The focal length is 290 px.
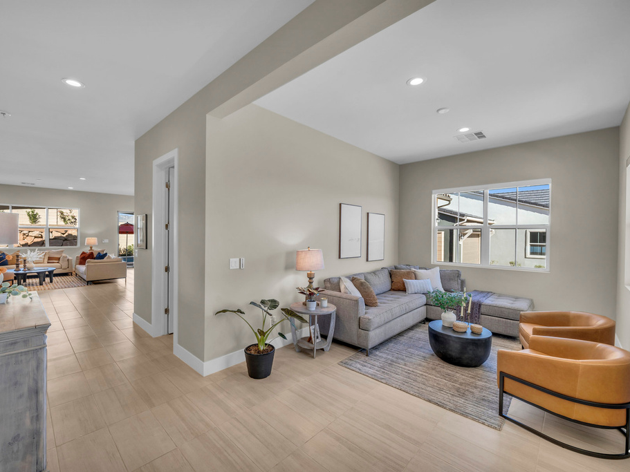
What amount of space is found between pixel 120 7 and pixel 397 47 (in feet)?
6.24

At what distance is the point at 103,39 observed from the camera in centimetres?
208

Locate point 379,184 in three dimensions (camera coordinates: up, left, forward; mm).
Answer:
(945, -1175, 5476)

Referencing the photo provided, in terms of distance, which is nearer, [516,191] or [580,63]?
[580,63]

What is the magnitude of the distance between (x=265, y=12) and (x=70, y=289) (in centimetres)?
808

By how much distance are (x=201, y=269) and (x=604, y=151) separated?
5332 mm

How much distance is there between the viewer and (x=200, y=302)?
291 centimetres

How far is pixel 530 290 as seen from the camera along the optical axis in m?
4.64

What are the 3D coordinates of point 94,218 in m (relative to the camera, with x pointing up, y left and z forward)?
(0.62, 7.63, 9.88)

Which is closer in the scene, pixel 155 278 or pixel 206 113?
pixel 206 113

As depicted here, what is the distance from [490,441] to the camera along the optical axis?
81.7 inches

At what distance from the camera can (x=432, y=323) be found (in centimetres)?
354

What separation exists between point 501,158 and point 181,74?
15.8 ft

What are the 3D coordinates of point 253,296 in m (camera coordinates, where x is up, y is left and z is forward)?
(-0.68, 0.70, 3.31)

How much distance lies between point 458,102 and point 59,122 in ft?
15.7

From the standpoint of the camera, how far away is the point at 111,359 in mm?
3215

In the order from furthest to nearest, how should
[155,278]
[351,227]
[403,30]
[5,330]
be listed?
[351,227]
[155,278]
[403,30]
[5,330]

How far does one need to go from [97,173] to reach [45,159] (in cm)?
129

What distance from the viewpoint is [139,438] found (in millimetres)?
2010

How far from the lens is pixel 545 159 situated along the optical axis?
4.51 metres

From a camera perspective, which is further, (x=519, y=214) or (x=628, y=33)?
(x=519, y=214)

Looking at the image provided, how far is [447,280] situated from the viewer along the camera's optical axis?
17.0 feet

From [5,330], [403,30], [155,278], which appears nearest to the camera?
[5,330]
